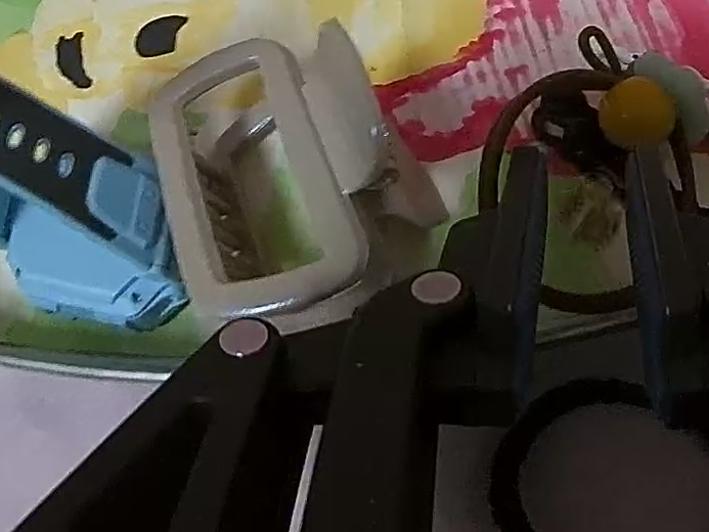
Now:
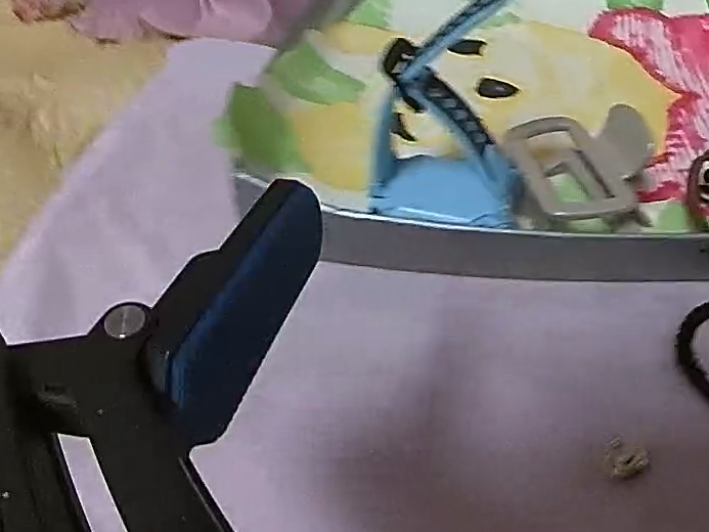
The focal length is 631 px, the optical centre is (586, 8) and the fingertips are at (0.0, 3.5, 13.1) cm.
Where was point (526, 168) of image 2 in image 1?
[172, 198]
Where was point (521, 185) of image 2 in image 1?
[167, 234]
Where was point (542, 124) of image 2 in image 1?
[224, 64]
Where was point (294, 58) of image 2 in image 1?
out of view
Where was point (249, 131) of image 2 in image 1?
out of view
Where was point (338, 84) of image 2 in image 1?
[9, 4]
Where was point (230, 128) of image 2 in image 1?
out of view
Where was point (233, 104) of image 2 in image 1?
out of view
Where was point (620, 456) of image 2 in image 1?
out of view
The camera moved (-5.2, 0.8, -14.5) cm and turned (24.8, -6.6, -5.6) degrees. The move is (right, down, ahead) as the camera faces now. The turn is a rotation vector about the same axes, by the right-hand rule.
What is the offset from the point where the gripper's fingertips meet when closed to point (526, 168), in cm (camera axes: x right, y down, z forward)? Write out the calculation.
In image 1: (172, 198)
Lens distortion: too large to triangulate
Depth by eye ≈ 23.1 cm
Right of the camera ≈ -2.3 cm
Down from the camera ≈ 6.0 cm
Offset = (right, down, depth) − fingertips = (-2.3, 6.0, 23.1) − (0.0, 3.5, 13.1) = (-2.3, 2.5, 10.0) cm
If I closed now, would that point be between the fingertips? no
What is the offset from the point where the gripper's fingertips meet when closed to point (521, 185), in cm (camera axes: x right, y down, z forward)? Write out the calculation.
In image 1: (167, 234)
Lens distortion: too large to triangulate
Depth by eye ≈ 22.8 cm
Right of the camera ≈ -2.4 cm
Down from the camera ≈ 6.6 cm
Offset = (right, down, depth) − fingertips = (-2.4, 6.6, 22.8) − (0.0, 3.5, 13.1) = (-2.4, 3.1, 9.7) cm
If I closed now, would that point be between the fingertips? no
